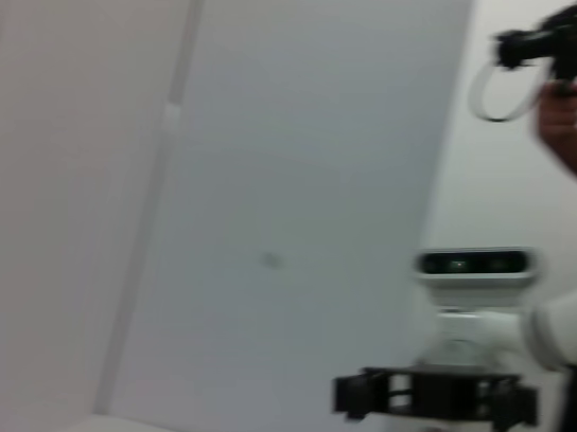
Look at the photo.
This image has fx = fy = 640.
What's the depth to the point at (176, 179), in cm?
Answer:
Around 93.4 cm
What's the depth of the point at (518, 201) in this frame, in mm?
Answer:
Around 2495 mm
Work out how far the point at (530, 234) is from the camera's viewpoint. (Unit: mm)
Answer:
Around 2476 mm
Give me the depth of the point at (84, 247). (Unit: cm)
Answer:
Around 77.8 cm
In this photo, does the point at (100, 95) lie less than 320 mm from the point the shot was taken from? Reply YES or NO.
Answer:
NO
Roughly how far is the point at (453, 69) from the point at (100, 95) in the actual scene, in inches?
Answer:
Around 18.1 in
